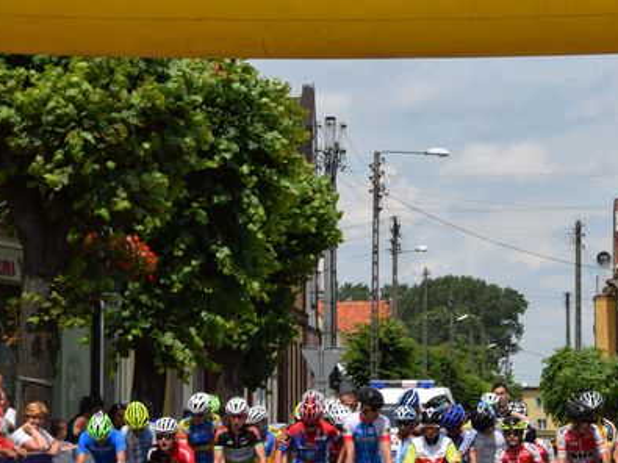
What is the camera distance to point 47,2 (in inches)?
491

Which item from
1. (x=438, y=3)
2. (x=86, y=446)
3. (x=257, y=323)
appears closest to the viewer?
(x=438, y=3)

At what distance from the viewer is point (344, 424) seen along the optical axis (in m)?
18.0

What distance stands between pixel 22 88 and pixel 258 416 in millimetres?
4780

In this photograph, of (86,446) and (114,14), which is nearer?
(114,14)

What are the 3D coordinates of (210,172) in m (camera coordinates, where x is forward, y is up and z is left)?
(30.46, 0.93, 1.56)

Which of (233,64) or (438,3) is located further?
(233,64)

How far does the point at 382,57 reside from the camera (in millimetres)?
12743

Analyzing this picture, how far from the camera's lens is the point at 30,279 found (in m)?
20.6

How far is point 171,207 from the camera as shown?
70.1ft

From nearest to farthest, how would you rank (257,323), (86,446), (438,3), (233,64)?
1. (438,3)
2. (86,446)
3. (233,64)
4. (257,323)

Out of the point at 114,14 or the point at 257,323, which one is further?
the point at 257,323

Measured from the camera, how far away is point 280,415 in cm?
7408

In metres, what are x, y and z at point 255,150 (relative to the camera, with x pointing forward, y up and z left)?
(30.36, 1.27, 0.84)

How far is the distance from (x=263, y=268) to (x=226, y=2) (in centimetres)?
1860

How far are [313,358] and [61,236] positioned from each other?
19.3m

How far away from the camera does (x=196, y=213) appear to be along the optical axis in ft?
96.7

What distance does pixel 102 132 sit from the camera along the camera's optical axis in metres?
19.9

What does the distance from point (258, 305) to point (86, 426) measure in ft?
71.7

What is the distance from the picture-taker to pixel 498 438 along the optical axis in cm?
1776

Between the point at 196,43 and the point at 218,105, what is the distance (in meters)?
17.7

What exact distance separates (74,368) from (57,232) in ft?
41.0

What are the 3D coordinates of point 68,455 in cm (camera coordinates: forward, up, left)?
(1880, -220, 236)
